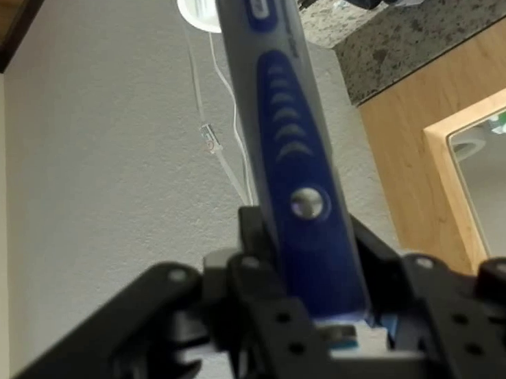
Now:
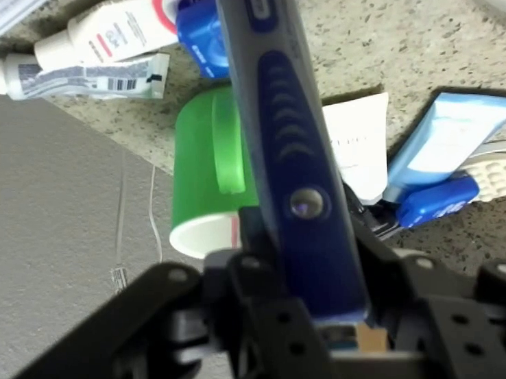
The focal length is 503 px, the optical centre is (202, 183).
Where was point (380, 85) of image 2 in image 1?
out of view
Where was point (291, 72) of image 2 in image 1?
moved
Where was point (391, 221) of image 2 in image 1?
out of view
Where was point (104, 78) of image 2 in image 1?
out of view
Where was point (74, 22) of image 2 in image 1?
out of view
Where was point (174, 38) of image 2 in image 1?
out of view
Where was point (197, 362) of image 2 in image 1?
on the gripper
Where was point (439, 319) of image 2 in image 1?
on the gripper
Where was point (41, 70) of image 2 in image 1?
out of view
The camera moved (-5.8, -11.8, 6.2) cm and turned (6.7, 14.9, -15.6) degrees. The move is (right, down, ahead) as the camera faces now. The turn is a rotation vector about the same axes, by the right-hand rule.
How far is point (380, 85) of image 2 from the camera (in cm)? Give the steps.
Same point in image 1: out of view, so can't triangulate
Depth by eye ≈ 28.4 cm
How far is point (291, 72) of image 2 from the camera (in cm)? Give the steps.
Same point in image 1: it moved, so can't triangulate
Depth by eye ≈ 14.8 cm
